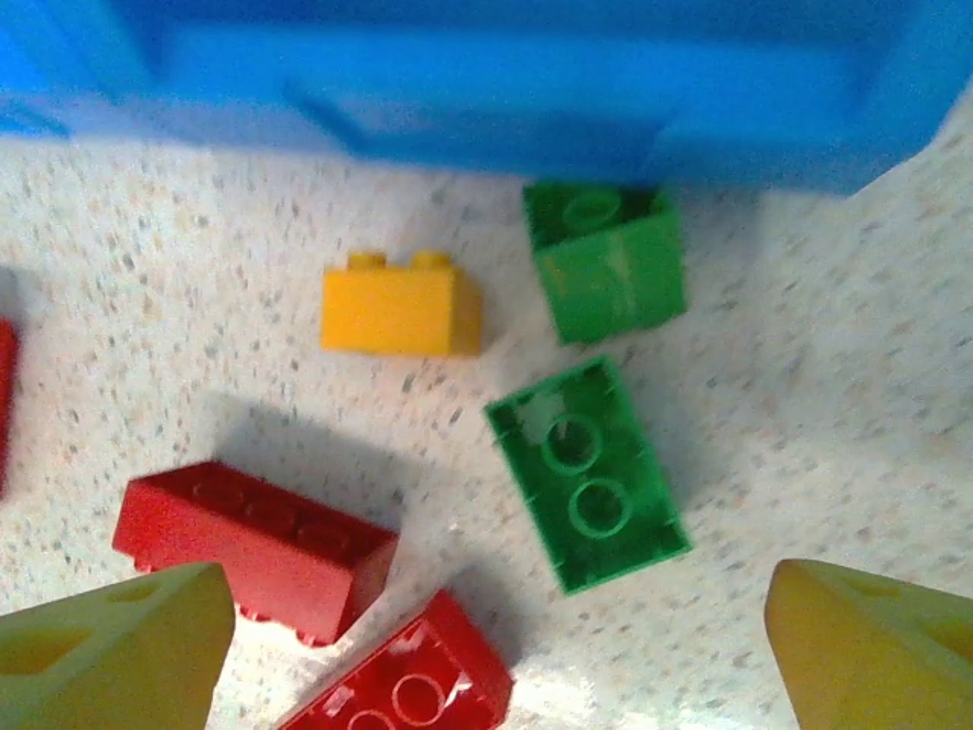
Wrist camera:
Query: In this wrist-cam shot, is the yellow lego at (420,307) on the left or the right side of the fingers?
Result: Left, judging by the image.
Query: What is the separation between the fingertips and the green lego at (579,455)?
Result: Looks like 5.5 centimetres.
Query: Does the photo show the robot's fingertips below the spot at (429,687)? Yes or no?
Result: No.
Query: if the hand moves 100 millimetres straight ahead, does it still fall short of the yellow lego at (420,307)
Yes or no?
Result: No
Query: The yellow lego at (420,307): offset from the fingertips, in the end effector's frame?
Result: The gripper should go 1.7 centimetres to the left, 2.6 centimetres up and 5.8 centimetres forward.
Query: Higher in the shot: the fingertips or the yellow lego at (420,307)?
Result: In the shot, the yellow lego at (420,307) appears higher than the fingertips.
